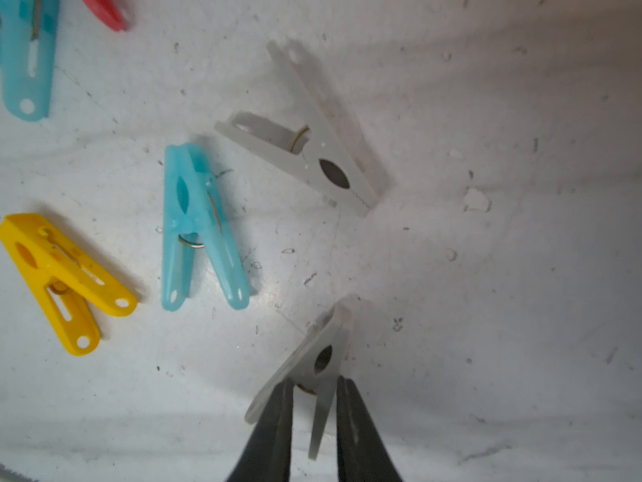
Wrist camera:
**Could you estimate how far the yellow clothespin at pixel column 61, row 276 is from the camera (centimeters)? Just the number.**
10

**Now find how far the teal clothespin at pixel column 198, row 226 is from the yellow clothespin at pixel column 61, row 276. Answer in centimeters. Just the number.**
6

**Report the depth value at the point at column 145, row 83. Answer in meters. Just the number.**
0.10

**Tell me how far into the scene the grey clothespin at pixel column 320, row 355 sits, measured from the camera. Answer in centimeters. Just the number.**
10

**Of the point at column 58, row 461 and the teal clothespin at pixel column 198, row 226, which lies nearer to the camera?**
teal clothespin at pixel column 198, row 226

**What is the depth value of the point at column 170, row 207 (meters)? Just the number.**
0.09

